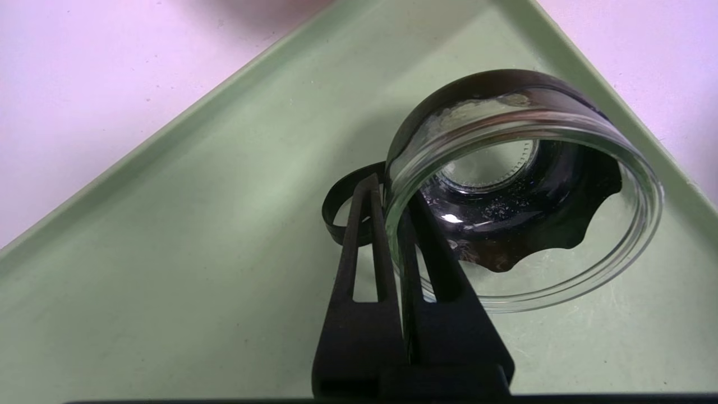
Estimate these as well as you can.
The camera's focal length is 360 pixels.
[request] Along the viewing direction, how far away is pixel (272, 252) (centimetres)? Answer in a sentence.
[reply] Pixel (272, 252) sits about 15.9 cm away.
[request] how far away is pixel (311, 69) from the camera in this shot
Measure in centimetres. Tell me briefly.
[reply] Depth: 16.6 cm.
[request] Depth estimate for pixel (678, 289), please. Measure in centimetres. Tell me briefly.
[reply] 15.9 cm from the camera.
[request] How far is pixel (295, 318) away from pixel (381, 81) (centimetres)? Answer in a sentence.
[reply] It comes to 11.3 cm.
